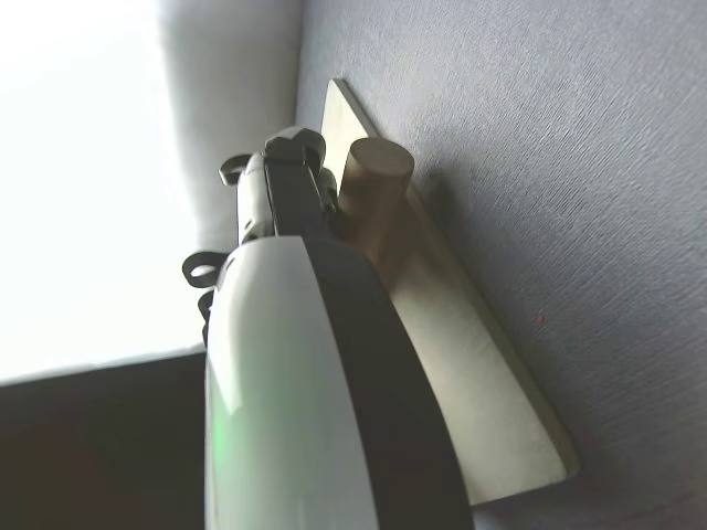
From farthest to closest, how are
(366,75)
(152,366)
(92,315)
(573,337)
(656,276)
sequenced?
(152,366)
(92,315)
(366,75)
(573,337)
(656,276)

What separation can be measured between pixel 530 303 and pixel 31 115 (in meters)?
0.371

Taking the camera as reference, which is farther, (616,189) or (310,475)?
(616,189)

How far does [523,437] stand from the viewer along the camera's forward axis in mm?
112

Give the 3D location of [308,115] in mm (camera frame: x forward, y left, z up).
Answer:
(272, 46, 141)

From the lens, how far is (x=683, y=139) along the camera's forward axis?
0.067 meters

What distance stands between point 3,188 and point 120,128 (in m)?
0.123

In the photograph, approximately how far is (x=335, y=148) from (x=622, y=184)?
0.173 metres

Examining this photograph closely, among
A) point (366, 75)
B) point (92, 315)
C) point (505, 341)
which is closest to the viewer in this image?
point (505, 341)

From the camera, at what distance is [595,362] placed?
9.2cm

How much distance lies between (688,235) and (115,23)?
0.334 m

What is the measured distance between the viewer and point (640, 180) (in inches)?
2.98

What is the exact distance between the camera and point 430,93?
0.136 metres

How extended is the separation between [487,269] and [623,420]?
6.0cm

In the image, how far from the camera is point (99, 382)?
0.524 metres

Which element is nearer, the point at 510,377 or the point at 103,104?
the point at 510,377

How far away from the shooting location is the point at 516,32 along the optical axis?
0.318 feet

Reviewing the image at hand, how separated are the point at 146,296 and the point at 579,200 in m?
0.482

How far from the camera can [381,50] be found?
0.533 feet

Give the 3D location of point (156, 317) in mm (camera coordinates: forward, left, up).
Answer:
(472, 289, -32)

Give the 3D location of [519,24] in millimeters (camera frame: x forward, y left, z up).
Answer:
(95, -43, 77)

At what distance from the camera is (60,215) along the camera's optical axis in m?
0.323

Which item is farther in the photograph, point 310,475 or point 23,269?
point 23,269
